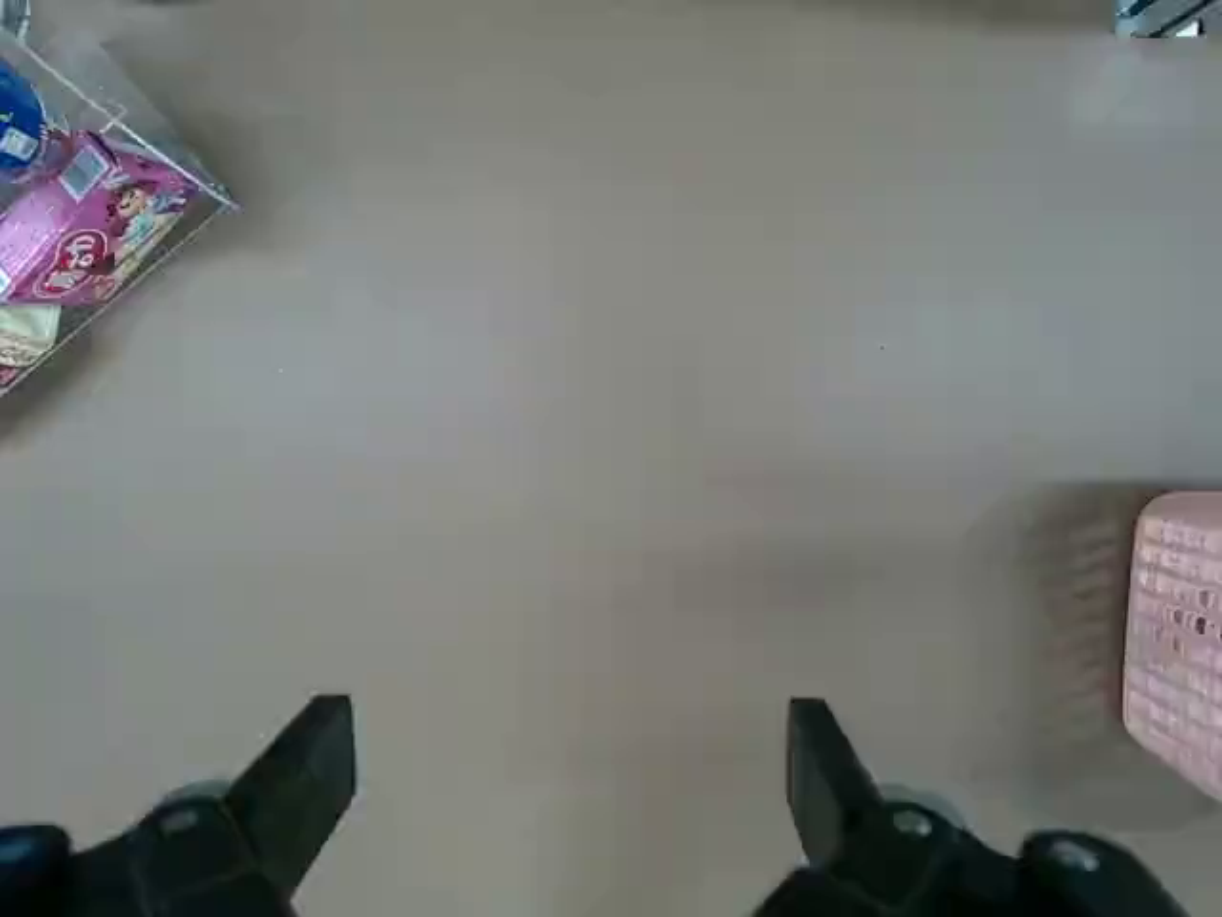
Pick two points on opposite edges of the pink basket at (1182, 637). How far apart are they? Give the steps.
Physical span ≈ 23.0 cm
Edge pixels: (1171, 491), (1171, 767)
Apparent span = 767 - 491 = 276 px
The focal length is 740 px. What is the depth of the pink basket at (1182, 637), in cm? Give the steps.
Depth = focal length * physical span / apparent span = 740 * 23.0 / 276 = 61.7 cm
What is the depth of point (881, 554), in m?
0.65
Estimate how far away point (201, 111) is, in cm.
58.9
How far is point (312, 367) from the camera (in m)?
0.61
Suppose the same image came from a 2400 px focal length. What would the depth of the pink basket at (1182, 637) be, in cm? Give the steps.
Depth = focal length * physical span / apparent span = 2400 * 23.0 / 276 = 200.0 cm
